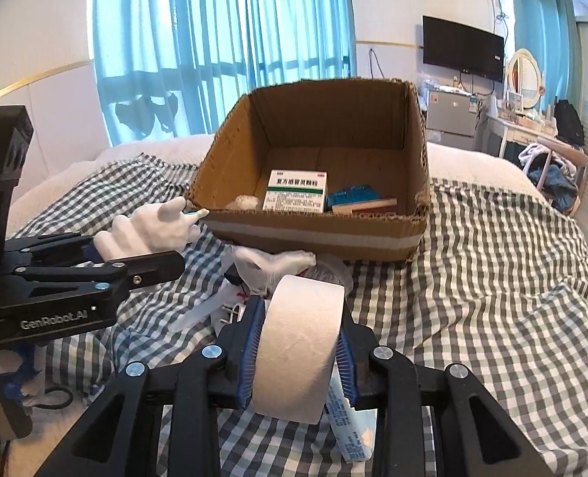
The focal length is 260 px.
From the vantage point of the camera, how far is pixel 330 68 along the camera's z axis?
1.83m

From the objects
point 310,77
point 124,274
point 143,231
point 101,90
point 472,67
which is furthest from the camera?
point 310,77

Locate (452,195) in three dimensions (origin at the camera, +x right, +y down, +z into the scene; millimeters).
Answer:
(247, -67, 345)

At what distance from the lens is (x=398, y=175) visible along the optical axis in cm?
38.5

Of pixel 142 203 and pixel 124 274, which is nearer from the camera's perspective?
pixel 124 274

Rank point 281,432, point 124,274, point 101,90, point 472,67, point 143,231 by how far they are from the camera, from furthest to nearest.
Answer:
point 472,67, point 101,90, point 281,432, point 143,231, point 124,274

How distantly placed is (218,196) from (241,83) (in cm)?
199.8

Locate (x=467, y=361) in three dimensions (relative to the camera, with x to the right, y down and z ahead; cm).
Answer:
(16.4, 11.7, 18.3)

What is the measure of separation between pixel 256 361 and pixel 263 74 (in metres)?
2.44

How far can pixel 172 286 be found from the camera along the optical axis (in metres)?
0.35

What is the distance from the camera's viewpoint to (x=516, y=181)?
372 mm

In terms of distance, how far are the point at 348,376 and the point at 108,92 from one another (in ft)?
4.30

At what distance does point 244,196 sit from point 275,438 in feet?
0.95

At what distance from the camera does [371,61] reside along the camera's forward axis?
5.376 ft

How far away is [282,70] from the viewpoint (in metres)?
1.93

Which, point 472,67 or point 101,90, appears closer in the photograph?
point 101,90

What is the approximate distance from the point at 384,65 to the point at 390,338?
2.12m

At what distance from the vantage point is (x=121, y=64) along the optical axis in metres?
0.80

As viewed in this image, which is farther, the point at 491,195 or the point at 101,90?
the point at 101,90

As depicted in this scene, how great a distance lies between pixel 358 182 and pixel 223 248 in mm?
246

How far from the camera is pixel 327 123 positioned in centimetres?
39.3

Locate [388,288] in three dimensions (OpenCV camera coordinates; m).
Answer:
(0.119, 0.064, 0.307)

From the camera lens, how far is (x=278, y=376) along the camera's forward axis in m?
0.09
